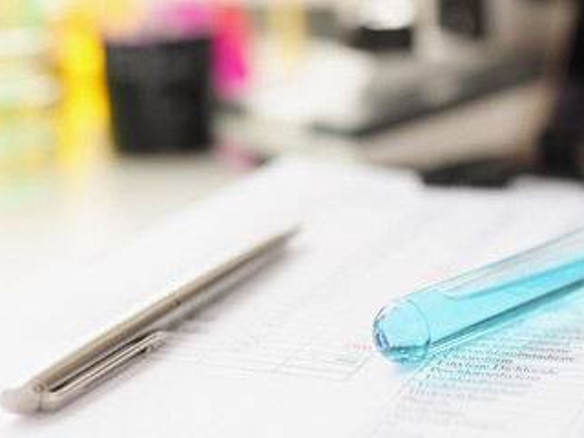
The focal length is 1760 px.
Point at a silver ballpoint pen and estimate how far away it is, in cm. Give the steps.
Location: (135, 333)
Edges: (8, 409), (296, 227)
Size in the image = √((296 - 8)² + (409 - 227)²) = 341 px
True size ≈ 8.7 cm
Distance from the camera = focal length × true size / size in the image = 1760 × 8.7 / 341 = 44.9 cm
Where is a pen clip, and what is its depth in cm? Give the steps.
Location: (101, 371)
Edges: (39, 407), (166, 331)
Size in the image = √((166 - 39)² + (407 - 331)²) = 148 px
True size ≈ 3.7 cm
Distance from the camera = focal length × true size / size in the image = 1760 × 3.7 / 148 = 44.0 cm
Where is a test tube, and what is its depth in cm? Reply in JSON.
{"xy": [533, 280], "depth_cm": 47.3}
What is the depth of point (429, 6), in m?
0.676
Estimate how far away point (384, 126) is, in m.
0.631
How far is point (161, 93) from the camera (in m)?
0.663
